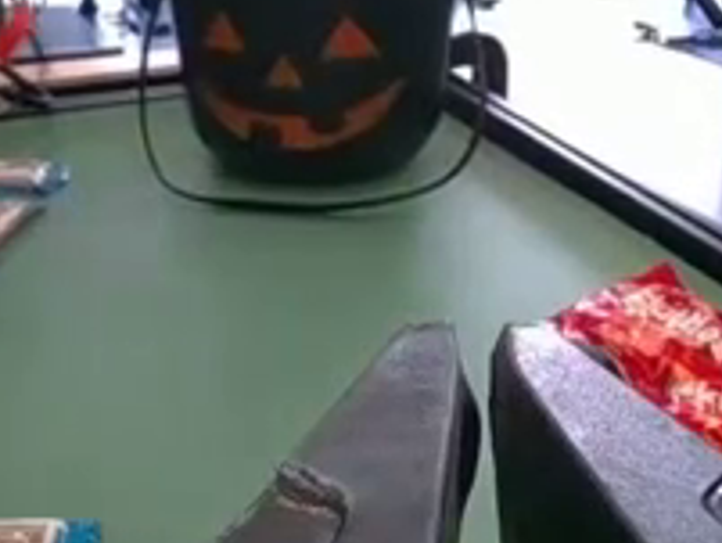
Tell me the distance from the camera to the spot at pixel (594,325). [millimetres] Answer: 446 mm
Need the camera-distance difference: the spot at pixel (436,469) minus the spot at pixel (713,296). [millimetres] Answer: -432 mm
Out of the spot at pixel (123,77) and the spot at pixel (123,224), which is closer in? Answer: The spot at pixel (123,224)
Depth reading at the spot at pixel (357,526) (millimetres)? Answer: 69 mm
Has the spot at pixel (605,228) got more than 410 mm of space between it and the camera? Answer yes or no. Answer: Yes
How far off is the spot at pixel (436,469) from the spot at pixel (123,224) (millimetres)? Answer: 528 mm
